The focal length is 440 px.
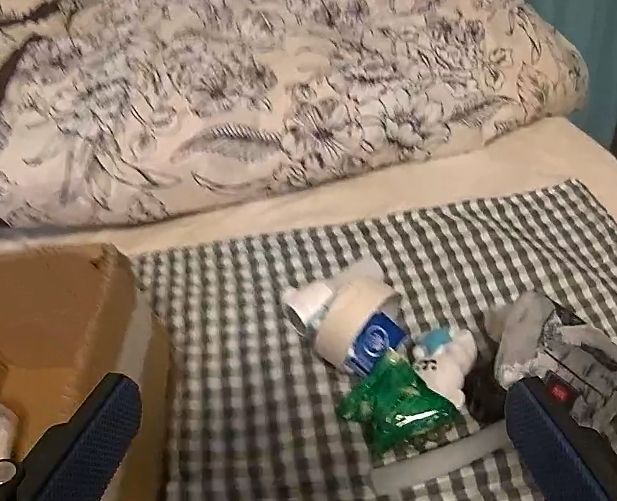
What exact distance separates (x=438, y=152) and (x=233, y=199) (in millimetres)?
288

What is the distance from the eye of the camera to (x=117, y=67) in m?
0.513

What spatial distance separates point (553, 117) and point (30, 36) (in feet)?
2.938

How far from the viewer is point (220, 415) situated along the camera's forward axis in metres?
0.351

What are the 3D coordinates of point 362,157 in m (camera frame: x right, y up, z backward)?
(0.069, 0.119, -0.560)

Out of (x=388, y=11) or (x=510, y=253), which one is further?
(x=388, y=11)

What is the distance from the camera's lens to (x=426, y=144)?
58.2cm

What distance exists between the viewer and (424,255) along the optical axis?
1.518 feet

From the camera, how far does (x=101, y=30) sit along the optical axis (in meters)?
0.663

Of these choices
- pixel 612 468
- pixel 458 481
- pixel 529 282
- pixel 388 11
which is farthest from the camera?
pixel 388 11

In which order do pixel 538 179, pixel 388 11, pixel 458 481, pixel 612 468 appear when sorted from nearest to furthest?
pixel 612 468
pixel 458 481
pixel 538 179
pixel 388 11

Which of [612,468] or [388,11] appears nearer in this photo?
[612,468]

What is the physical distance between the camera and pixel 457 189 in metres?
0.550

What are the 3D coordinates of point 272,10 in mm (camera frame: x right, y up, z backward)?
(-61, 393, -653)

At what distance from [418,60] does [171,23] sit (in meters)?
0.365

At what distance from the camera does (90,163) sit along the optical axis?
49.0 cm

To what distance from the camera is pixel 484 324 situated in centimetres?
39.0

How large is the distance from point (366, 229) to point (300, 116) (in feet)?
0.544

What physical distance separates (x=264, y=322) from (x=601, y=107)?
1.696m

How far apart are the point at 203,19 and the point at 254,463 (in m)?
0.598

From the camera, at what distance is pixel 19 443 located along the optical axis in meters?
0.323

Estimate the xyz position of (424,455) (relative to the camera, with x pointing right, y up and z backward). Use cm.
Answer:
(8.7, -15.4, -30.0)

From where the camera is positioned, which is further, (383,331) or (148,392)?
(383,331)
